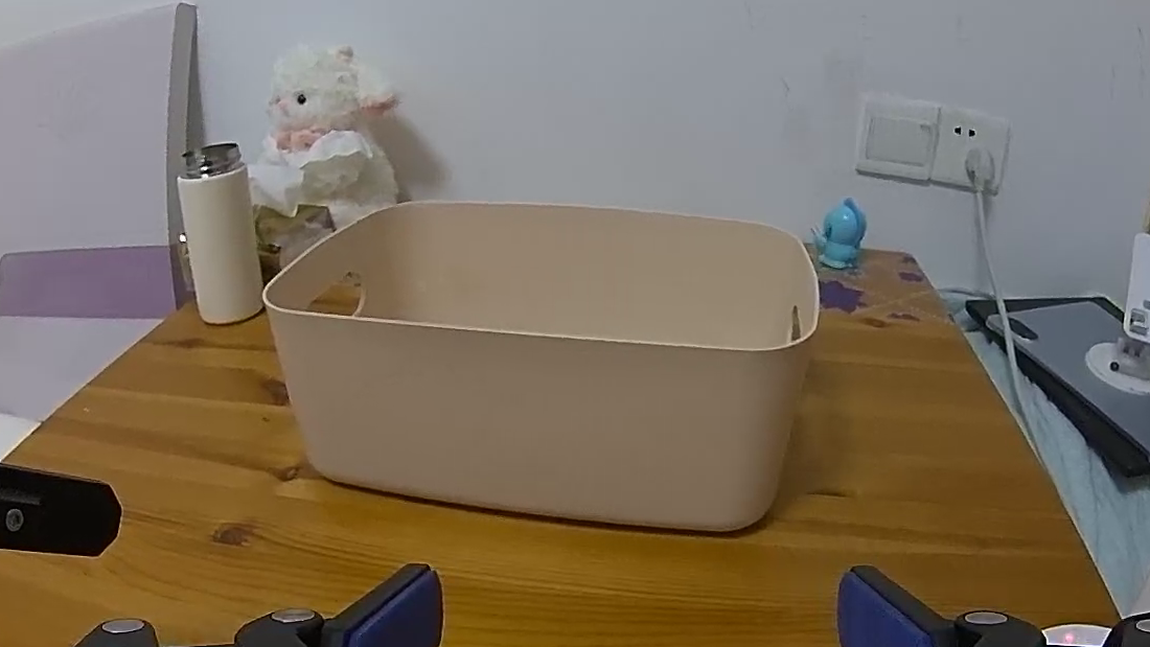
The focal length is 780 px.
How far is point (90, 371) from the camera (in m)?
0.848
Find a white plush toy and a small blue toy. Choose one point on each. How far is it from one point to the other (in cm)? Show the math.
White plush toy: at (321, 156), depth ≈ 70.0 cm
Small blue toy: at (838, 240), depth ≈ 77.4 cm
Offset in the image plane ≈ 52.5 cm
Depth offset = 77.4 − 70.0 = 7.4 cm
Straight-line distance = √(offset in the image plane² + depth offset²) = √(52.5² + 7.4²) = 53.0 cm
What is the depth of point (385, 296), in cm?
53.5
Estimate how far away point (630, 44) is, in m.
0.766
